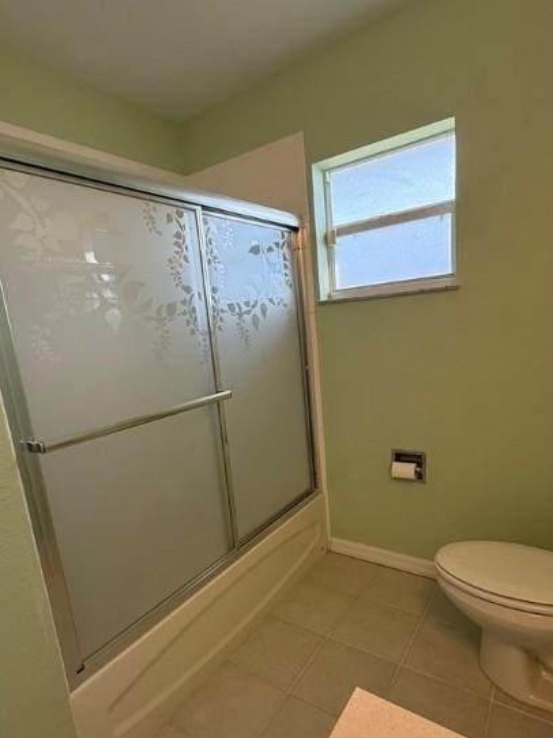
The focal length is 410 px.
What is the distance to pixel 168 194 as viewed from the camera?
140 centimetres

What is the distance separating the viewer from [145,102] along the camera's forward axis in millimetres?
2089

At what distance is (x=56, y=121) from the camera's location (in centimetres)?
179

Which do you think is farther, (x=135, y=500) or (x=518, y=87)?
(x=518, y=87)

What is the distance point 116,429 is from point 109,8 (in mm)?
1431

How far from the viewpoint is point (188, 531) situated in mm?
1415

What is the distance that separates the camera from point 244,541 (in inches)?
64.8

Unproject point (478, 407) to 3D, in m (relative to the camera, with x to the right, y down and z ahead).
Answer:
(0.84, 0.17, 1.70)

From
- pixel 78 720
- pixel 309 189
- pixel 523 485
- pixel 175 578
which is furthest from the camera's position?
pixel 309 189

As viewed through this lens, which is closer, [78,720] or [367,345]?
[78,720]

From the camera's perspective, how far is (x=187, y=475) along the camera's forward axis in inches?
56.3

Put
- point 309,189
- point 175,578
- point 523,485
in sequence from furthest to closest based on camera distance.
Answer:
point 309,189, point 523,485, point 175,578

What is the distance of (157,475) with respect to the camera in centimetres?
132

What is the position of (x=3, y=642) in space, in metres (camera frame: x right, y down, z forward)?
(-0.63, 0.63, 0.86)

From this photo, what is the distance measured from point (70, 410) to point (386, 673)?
1.41 meters

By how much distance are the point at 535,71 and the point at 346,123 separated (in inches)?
26.4

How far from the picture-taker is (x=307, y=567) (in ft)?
6.62

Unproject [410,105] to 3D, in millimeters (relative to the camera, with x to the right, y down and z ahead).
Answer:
(512, -990, 1703)

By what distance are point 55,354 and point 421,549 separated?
178 cm

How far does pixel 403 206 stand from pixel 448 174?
0.64 ft

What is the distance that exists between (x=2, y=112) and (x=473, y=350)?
2.01 metres

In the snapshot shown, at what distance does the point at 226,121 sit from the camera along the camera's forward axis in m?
2.16

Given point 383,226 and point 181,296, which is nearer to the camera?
point 181,296
